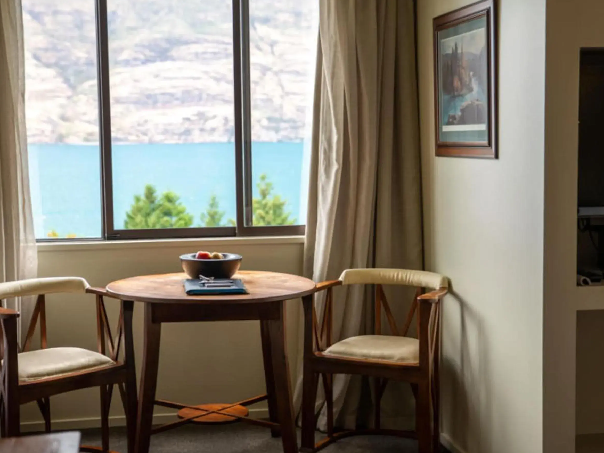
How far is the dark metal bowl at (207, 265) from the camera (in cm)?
383.2
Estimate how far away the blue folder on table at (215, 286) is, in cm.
358.4
